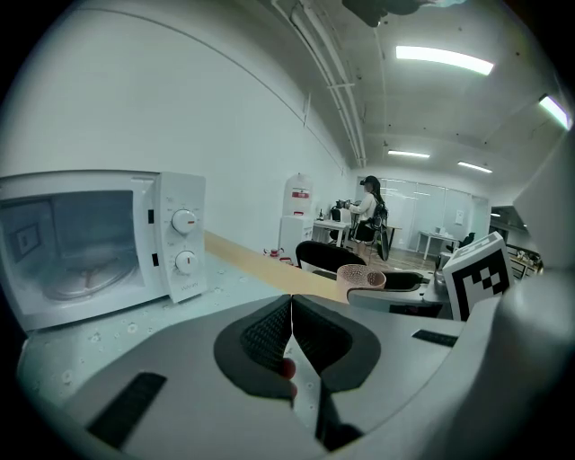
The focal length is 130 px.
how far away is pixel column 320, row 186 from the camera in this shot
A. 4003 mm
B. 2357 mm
B
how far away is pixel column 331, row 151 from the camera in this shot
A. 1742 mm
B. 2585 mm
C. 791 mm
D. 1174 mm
B
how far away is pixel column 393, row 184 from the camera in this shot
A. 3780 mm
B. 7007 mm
A
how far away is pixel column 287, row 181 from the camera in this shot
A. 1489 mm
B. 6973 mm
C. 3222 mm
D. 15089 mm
A
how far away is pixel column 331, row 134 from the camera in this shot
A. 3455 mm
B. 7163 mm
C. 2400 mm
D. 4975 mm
C
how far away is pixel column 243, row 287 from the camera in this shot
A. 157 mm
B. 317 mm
B
